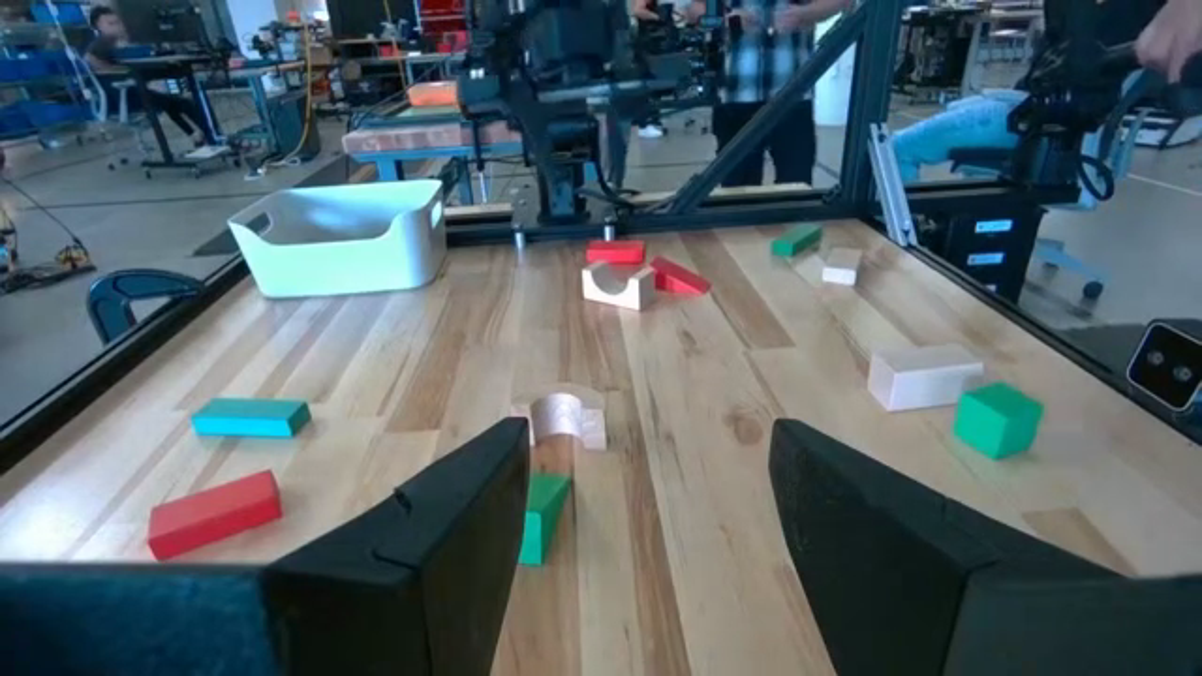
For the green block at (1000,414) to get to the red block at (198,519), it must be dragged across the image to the left.
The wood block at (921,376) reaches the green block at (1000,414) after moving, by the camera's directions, 2.1 cm to the right, 1.9 cm down and 4.6 cm back.
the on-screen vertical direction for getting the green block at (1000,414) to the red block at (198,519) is down
